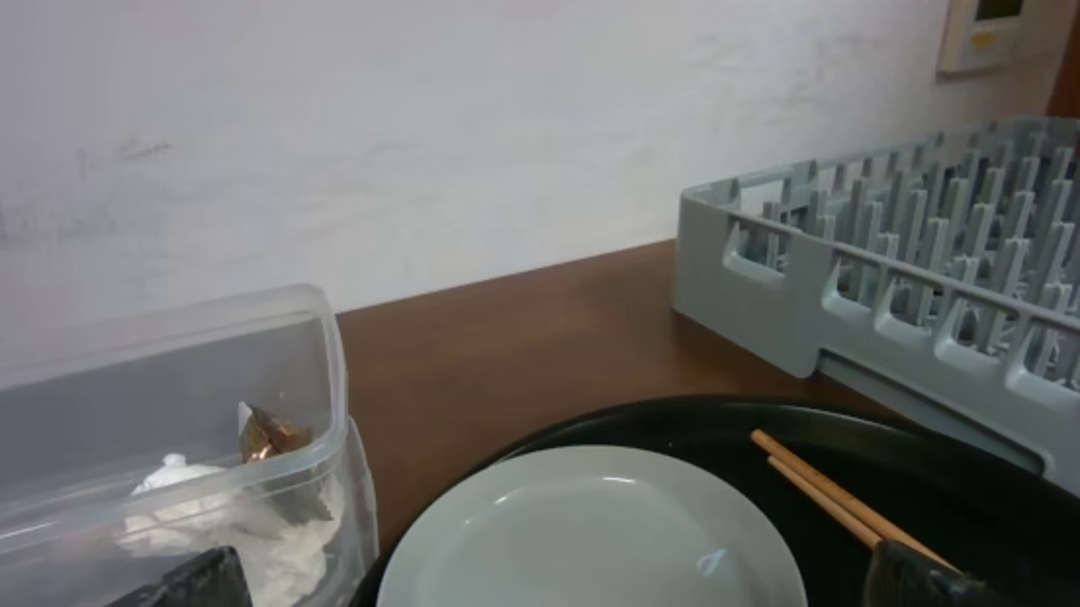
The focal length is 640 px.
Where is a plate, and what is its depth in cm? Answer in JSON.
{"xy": [591, 584], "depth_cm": 30.5}
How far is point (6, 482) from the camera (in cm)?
37.7
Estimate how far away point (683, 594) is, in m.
0.296
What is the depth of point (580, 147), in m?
0.638
